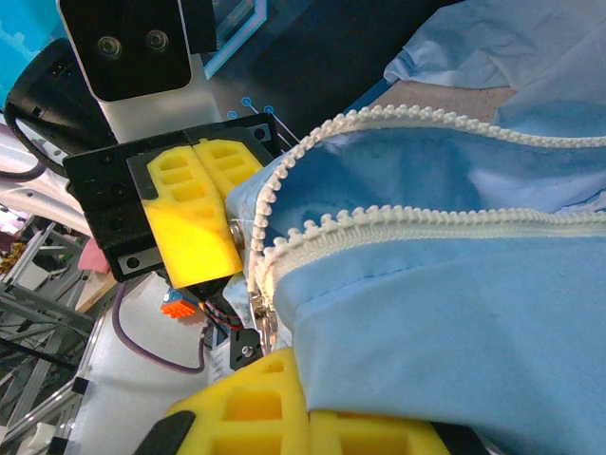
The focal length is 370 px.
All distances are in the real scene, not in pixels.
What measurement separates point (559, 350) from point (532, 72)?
42.8 cm

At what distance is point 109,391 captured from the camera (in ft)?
2.163

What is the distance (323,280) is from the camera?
0.232ft

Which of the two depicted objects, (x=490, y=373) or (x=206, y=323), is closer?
(x=490, y=373)

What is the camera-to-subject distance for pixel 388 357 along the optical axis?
0.060 meters

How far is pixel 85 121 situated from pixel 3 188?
243 millimetres

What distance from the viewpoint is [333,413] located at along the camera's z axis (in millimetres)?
61

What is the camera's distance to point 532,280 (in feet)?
0.225

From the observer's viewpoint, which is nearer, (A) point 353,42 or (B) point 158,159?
(B) point 158,159

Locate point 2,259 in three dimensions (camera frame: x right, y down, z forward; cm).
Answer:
(-258.6, 27.8, 317.1)

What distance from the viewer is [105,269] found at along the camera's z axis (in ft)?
3.124

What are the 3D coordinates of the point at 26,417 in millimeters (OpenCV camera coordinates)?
(-616, 423, 817)

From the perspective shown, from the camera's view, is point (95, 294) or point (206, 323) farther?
point (95, 294)

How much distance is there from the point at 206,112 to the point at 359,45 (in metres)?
0.536

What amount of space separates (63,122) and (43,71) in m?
0.027

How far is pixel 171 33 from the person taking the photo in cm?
14.8

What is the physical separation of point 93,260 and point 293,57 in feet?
2.447

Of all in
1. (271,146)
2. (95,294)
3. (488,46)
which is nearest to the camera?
(271,146)

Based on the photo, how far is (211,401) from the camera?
6.6 centimetres

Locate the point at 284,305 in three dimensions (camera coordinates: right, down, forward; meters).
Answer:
(-0.004, 0.015, 0.074)

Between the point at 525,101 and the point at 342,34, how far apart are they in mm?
394

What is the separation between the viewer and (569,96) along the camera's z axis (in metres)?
0.296

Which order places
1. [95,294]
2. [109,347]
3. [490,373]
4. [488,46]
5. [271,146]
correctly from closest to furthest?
[490,373] < [271,146] < [488,46] < [109,347] < [95,294]
